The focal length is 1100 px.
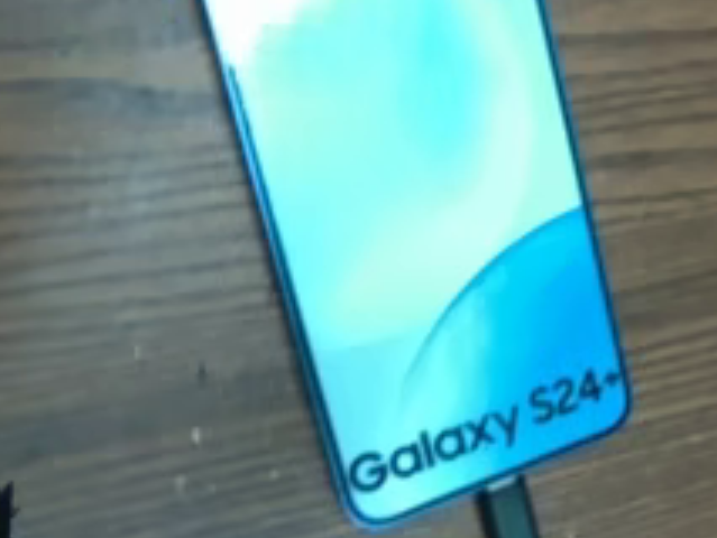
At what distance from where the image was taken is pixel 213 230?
0.246 metres

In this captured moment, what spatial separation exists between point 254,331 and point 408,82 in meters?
0.065

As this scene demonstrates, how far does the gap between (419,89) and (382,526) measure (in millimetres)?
100

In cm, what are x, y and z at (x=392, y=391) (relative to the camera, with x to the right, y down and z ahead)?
(0.9, 2.8, 25.2)

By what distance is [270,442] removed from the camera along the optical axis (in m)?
0.254

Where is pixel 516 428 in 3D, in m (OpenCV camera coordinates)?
(0.038, 0.038, 0.261)

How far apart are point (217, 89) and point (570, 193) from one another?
85 millimetres

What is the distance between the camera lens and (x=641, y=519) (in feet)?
0.932

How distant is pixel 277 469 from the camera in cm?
25.6

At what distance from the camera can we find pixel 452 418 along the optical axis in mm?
257

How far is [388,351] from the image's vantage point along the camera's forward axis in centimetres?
25.1

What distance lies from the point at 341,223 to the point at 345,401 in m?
0.040

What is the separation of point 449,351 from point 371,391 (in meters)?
0.020

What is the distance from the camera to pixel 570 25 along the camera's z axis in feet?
0.861

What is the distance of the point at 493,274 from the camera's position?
0.255m

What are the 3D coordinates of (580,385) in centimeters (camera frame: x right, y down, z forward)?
(5.5, 2.8, 26.4)

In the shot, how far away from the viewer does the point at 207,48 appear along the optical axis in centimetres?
24.0

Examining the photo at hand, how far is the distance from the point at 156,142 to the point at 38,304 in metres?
0.041
